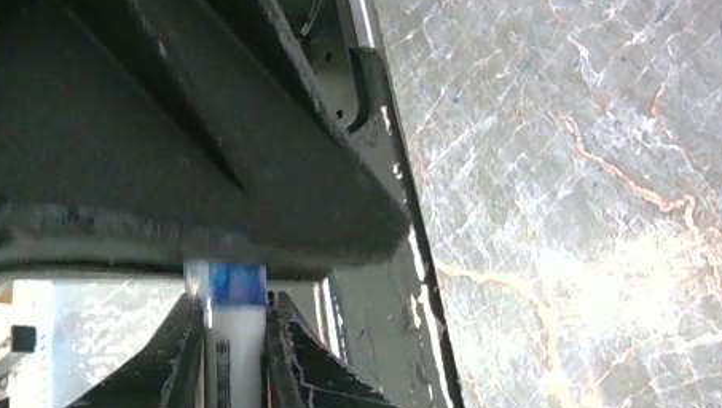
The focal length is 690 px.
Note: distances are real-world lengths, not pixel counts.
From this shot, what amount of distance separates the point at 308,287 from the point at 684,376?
0.643ft

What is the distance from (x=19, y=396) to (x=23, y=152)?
0.713 m

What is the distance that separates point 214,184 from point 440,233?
0.240 metres

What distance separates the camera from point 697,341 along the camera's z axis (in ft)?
0.836

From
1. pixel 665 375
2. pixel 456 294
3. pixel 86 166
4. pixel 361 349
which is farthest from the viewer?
pixel 361 349

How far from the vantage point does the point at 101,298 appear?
58.3 centimetres

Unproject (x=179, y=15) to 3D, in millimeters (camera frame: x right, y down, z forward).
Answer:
(-29, -30, 108)

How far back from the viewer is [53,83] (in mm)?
89

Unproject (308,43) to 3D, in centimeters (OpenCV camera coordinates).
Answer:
(-3.3, -9.7, 42.0)

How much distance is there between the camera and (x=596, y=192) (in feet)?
0.951

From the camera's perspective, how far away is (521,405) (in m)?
0.294

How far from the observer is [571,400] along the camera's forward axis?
280 mm

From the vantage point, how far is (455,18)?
1.175 feet

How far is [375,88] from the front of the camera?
386 millimetres

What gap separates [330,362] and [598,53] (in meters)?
0.238

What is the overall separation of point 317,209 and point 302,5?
0.304m

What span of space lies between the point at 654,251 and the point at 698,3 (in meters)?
0.092

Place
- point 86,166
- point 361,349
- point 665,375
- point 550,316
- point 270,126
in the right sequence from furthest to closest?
point 361,349 → point 550,316 → point 665,375 → point 270,126 → point 86,166

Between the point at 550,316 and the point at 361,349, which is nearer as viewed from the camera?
the point at 550,316

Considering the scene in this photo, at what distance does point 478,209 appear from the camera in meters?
0.327

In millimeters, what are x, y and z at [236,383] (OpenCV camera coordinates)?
(-21, 30, 111)

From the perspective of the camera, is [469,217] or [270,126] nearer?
[270,126]

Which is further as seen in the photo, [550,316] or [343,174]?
[550,316]
